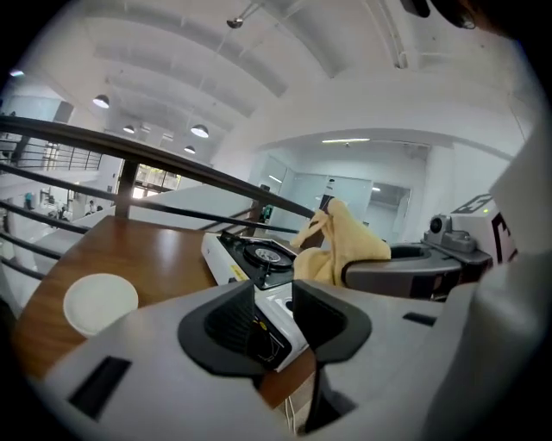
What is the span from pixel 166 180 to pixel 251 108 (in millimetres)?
3800

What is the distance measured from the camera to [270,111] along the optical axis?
2.888 meters

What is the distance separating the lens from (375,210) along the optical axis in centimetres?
351.1

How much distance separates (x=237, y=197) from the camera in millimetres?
2505

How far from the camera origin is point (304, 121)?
1.975 metres

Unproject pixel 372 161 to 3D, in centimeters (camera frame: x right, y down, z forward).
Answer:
(252.6, -145.6, 272.1)

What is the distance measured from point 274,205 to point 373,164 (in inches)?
132.30

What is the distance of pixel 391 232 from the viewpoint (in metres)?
3.051

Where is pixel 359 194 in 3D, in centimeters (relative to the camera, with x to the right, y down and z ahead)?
(220.8, -61.7, 298.4)

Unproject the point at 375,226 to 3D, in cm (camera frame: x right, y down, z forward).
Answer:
(319.0, 25.3, 346.9)

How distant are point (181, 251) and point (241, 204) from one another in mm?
2311

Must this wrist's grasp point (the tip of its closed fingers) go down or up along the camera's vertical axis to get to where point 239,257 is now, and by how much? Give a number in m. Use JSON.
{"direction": "down", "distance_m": 0.030}

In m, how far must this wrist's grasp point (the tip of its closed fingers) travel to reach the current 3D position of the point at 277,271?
0.161

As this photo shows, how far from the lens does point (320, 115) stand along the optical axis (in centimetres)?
174.5

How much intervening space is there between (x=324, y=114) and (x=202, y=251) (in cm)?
245.3

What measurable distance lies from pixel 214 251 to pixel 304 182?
432.4cm

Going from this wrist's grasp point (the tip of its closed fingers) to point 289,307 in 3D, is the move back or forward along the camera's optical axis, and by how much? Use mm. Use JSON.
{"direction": "forward", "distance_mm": 49}

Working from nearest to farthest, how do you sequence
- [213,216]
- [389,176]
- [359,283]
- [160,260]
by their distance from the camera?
1. [359,283]
2. [160,260]
3. [213,216]
4. [389,176]

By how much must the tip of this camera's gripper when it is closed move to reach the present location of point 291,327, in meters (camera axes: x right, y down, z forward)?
(0.013, 0.074, 0.014)

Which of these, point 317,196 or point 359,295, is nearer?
point 359,295

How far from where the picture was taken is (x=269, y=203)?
881 mm

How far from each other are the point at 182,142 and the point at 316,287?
726.2 centimetres

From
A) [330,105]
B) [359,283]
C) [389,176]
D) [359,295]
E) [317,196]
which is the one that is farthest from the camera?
[317,196]

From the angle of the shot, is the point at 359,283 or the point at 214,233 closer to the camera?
the point at 359,283

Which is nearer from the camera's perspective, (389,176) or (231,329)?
(231,329)

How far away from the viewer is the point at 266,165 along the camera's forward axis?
3.875 metres

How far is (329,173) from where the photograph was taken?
11.780ft
